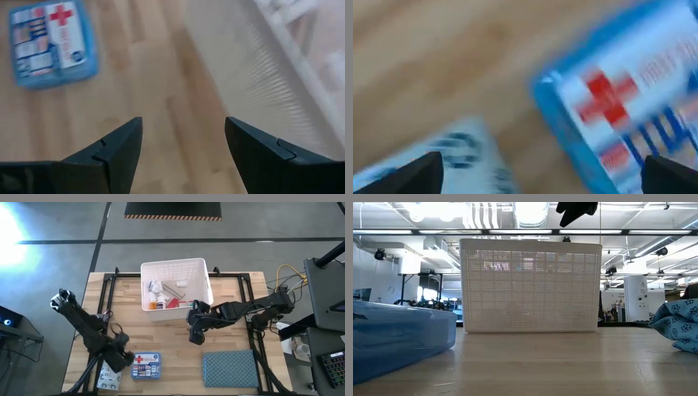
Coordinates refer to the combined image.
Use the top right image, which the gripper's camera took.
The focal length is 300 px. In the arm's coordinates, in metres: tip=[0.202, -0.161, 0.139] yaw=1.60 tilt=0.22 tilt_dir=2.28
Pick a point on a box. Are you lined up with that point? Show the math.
Box: pixel (659, 102)
Where the gripper would land: (500, 102)
Error right in the picture ~ 0.108 m
Error up in the picture ~ 0.005 m
Picture right, in the arm's axes = (cos(yaw), sin(yaw)) = (cos(1.60), sin(1.60)) = (-0.029, 1.000)
Picture up, in the arm's axes = (-sin(yaw), cos(yaw)) = (-1.000, -0.029)
Move = error right * picture right + error up * picture up = 0.108 * (-0.029, 1.000) + 0.005 * (-1.000, -0.029) = (-0.008, 0.108) m
New position = tip + move = (0.202, -0.161) + (-0.008, 0.108) = (0.194, -0.053) m
Distance to move = sqrt((-0.008)**2 + 0.108**2) = 0.108 m
Lined up (within 0.02 m)? 0.108 >= 0.02, so no
